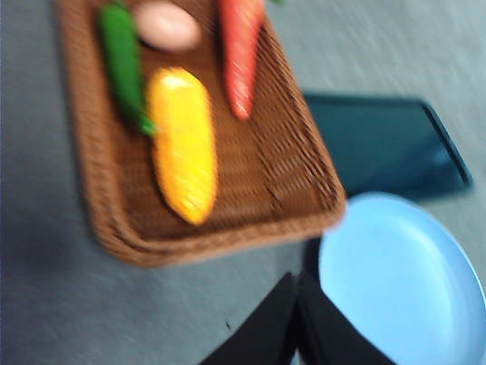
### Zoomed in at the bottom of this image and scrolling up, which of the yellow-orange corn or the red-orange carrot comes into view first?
the yellow-orange corn

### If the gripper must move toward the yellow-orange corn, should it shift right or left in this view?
left

